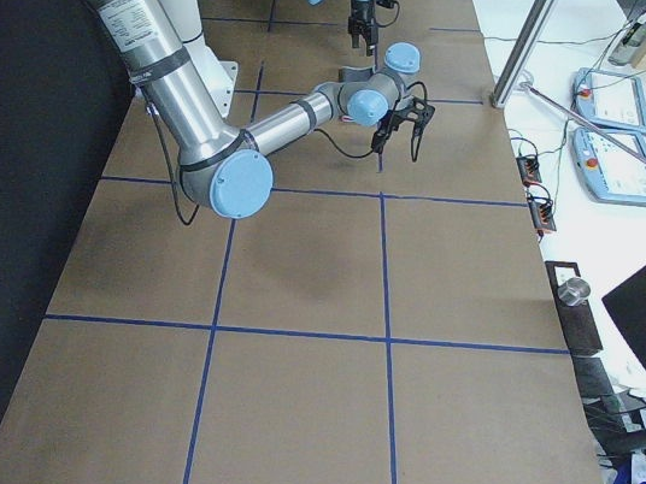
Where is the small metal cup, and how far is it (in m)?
(575, 291), 1.084 m
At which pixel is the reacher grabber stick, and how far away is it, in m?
(526, 81), 1.649 m
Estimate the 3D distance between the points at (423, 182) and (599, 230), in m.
0.538
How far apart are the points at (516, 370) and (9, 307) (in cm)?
116.7
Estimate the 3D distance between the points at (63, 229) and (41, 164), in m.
0.224
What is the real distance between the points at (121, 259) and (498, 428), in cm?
93.5
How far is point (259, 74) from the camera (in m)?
1.531
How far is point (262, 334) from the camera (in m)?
1.014
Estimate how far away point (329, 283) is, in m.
1.086
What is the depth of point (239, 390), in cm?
94.5
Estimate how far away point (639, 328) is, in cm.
92.1
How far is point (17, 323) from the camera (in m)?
1.094
